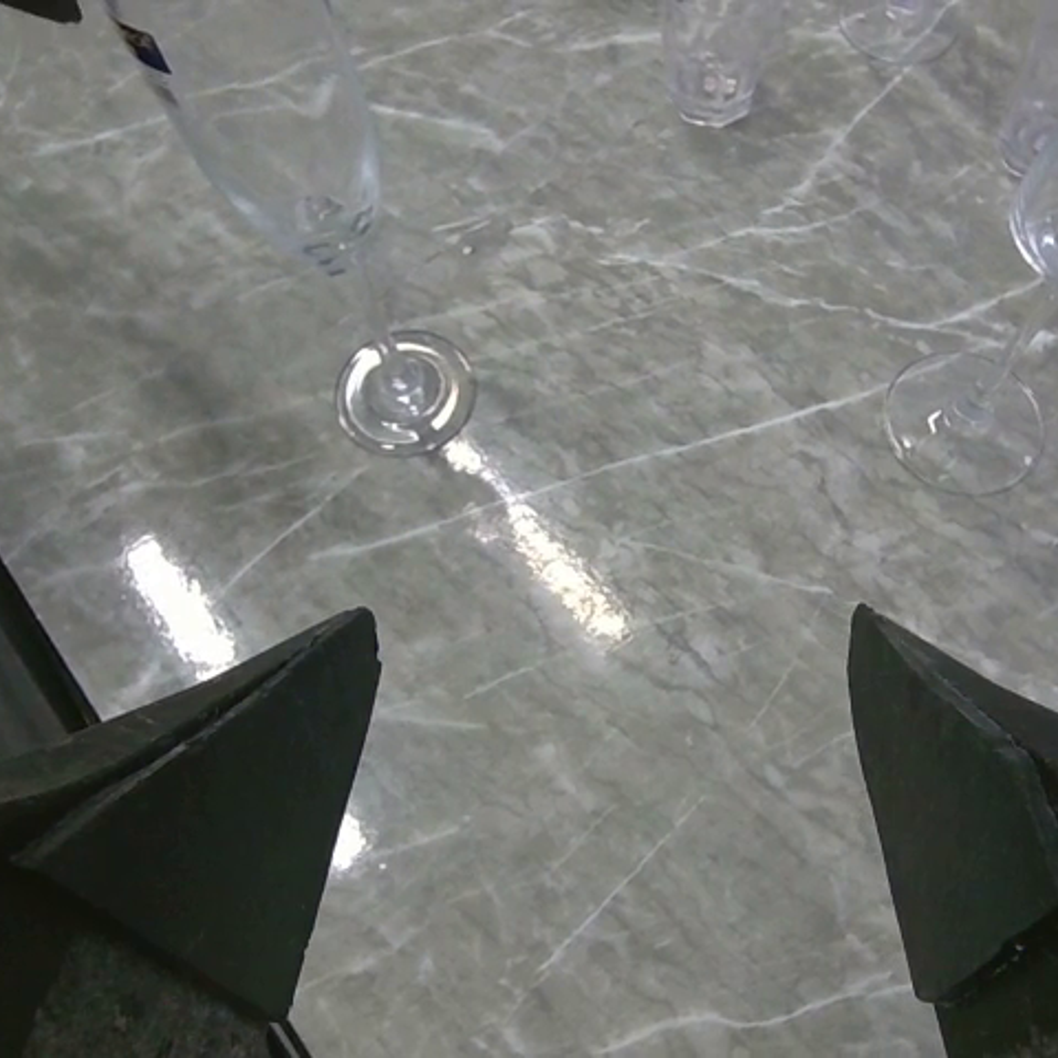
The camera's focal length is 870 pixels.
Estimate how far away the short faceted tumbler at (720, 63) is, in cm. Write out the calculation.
Actual size ~ 5.3 cm
Opposite edges: (666, 63), (761, 63)
Size in the image = 761 - 666 = 95 px
Depth = focal length * actual size / size in the image = 870 * 5.3 / 95 = 48.5 cm
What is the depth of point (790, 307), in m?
0.425
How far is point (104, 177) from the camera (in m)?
0.456
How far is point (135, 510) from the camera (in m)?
0.386
